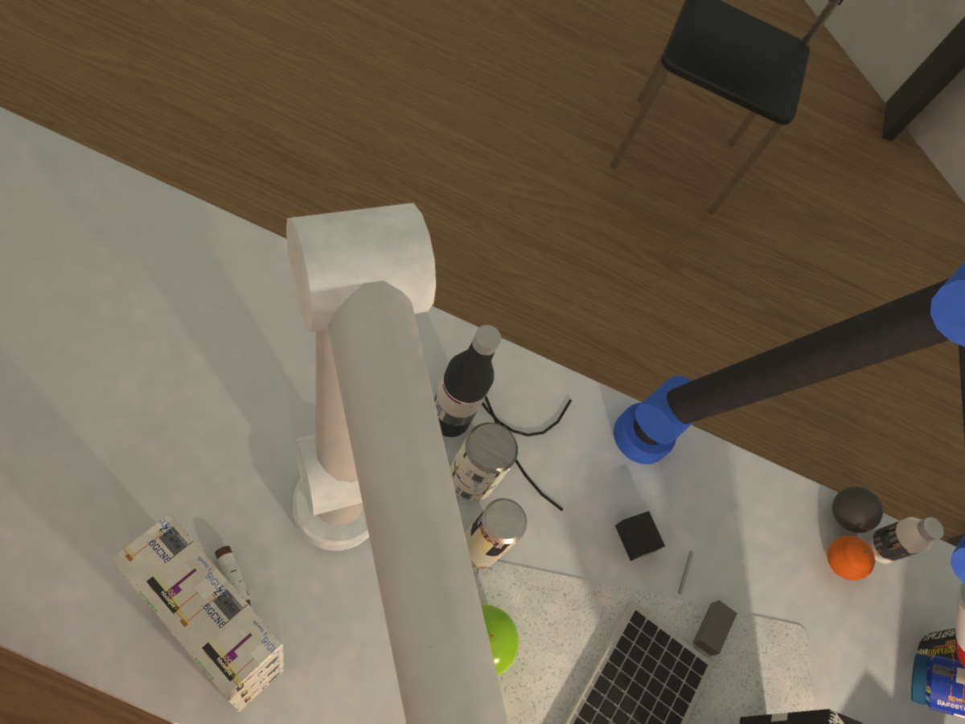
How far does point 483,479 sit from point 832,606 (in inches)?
21.42

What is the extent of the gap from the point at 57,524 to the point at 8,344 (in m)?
0.251

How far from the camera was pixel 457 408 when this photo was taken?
0.944m

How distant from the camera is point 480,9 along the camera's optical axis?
284.5 centimetres

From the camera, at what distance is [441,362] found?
42.44 inches

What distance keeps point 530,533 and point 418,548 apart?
53.2 centimetres

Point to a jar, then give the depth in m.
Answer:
(939,684), 0.861 m

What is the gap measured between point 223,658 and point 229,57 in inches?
89.69

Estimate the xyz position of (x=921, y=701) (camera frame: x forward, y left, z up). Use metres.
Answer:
(0.878, -0.517, -0.399)

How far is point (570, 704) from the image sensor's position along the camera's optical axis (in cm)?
90.0

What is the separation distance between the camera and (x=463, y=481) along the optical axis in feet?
3.086

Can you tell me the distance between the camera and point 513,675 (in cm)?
90.0

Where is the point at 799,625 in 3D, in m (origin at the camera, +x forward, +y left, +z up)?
(1.017, -0.433, -0.360)

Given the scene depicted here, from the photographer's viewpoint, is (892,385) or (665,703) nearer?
(665,703)

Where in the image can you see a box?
(203, 610)

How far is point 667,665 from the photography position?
931mm

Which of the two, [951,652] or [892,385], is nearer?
[951,652]

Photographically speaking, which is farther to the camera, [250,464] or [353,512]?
[250,464]

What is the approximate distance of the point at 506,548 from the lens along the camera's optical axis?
86.0 cm
